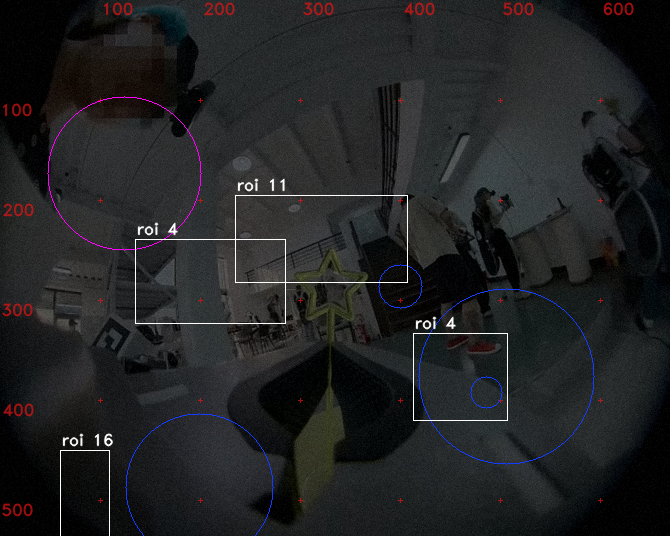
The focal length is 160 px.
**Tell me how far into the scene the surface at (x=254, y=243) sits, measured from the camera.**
About 7.90 m.

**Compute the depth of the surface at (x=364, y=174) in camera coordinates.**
About 6.90 m.

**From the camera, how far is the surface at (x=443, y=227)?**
About 1.15 m.

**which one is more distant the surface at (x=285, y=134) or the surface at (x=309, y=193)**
The surface at (x=309, y=193).

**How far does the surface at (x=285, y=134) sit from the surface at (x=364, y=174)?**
About 4.12 m.

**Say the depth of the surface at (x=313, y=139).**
About 4.68 m.

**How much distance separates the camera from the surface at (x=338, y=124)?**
About 4.29 m.

